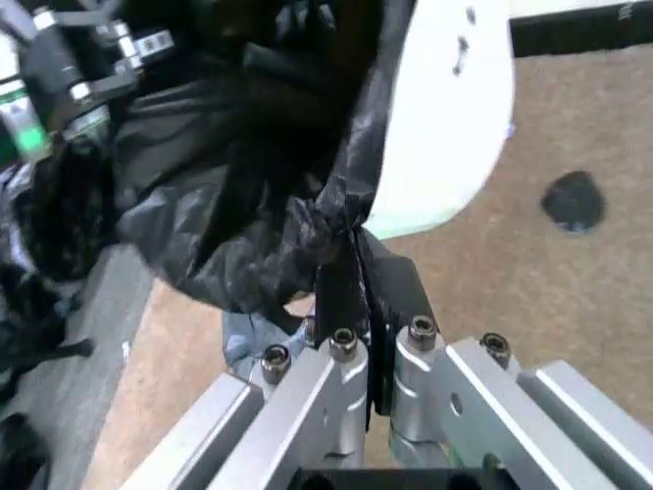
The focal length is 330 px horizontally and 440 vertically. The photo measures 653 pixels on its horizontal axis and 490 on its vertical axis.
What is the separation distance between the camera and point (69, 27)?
0.652ft

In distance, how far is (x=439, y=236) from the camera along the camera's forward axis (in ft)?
1.553

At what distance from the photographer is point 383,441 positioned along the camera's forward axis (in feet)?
1.333

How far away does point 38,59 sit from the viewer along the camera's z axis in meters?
0.197

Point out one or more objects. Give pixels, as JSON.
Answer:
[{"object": "bag", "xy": [337, 230]}]

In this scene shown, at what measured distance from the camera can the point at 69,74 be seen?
0.658 feet

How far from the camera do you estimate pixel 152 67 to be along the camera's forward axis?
23.9cm

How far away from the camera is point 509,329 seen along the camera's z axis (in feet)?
1.287

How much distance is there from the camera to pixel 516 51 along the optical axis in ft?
1.636
